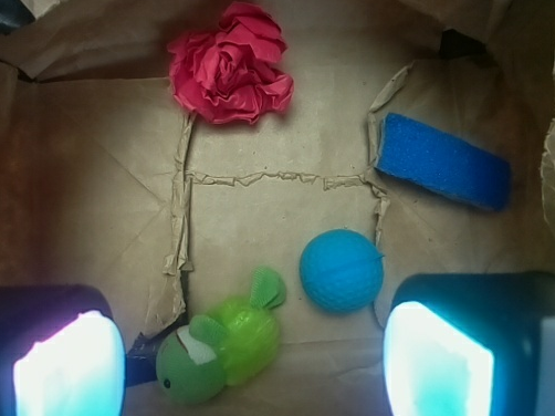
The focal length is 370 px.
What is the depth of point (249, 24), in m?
0.164
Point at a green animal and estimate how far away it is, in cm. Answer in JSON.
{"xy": [219, 350], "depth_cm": 16.0}
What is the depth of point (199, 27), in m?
0.190
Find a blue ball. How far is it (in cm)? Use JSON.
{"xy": [343, 269], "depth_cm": 16.5}
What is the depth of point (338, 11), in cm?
19.2
